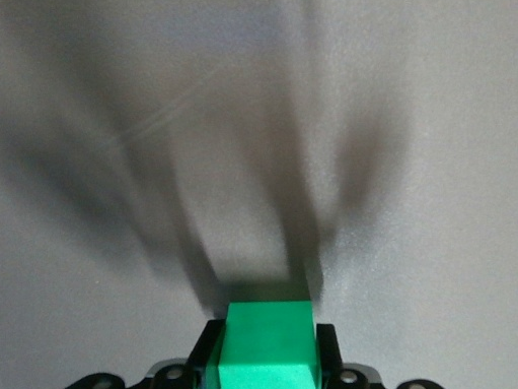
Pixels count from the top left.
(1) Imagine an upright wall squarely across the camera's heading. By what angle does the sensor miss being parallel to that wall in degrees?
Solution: Approx. 63 deg
